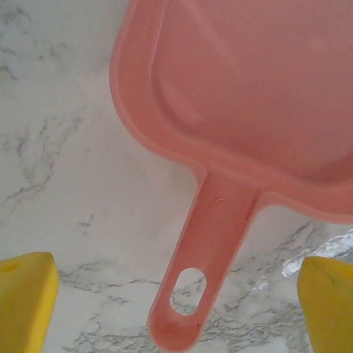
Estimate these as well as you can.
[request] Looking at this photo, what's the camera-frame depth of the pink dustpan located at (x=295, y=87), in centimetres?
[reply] 14 centimetres.
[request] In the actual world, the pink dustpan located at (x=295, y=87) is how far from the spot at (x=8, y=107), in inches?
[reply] 6 inches.
